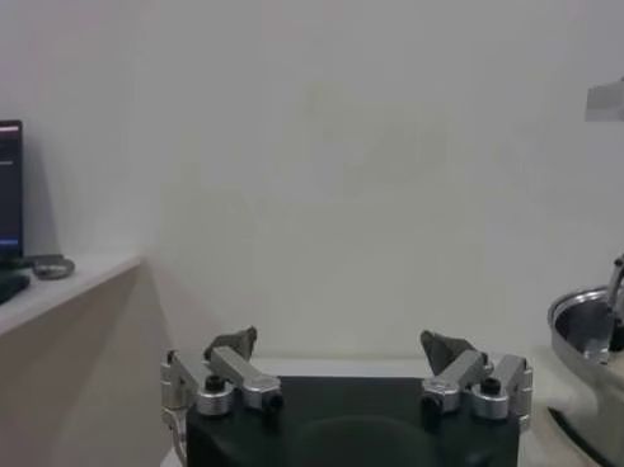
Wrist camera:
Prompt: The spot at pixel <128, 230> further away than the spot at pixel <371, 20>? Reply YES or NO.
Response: YES

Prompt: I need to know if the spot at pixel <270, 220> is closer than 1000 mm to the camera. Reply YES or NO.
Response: YES

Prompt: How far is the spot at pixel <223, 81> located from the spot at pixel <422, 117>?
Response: Best guess: 349 mm.

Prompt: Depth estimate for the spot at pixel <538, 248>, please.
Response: Maybe 699 mm.

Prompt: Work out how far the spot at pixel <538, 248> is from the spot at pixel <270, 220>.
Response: approx 469 mm

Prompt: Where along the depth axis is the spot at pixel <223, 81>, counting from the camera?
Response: Somewhere near 734 mm.

